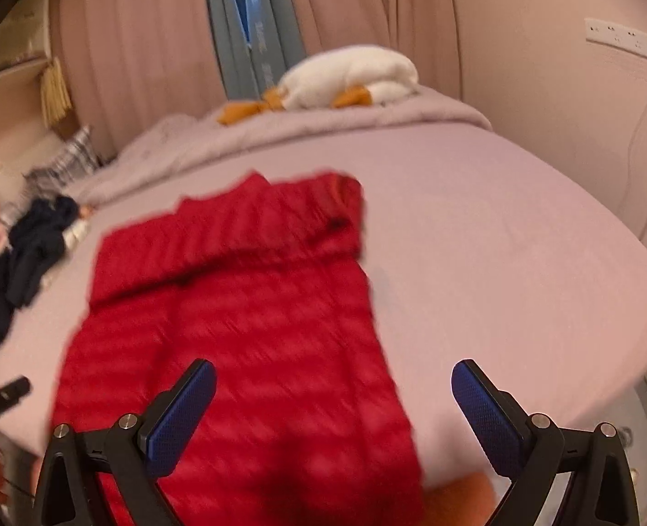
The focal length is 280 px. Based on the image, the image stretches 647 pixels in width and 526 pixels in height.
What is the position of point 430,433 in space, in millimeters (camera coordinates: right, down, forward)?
(77, 122, 166)

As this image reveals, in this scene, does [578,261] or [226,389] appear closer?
[226,389]

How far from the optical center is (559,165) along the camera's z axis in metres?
0.757

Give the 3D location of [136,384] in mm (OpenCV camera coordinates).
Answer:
(-174, 108, 201)

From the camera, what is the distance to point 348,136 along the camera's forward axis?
73.9 cm

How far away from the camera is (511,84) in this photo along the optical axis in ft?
2.875

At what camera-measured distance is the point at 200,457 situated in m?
0.154

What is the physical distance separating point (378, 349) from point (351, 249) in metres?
0.116

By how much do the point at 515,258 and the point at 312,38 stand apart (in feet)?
4.819

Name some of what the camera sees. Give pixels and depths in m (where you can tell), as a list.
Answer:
- wall (565, 81)
- white plush toy (350, 75): 0.754 m

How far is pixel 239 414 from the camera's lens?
18.1cm

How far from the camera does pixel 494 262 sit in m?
0.281

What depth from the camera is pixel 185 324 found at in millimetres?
259

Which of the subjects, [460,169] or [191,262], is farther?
[460,169]

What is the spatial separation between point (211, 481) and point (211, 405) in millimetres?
62

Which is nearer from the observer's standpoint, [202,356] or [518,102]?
[202,356]

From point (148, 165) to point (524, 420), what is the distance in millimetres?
1086

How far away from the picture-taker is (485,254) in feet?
0.967
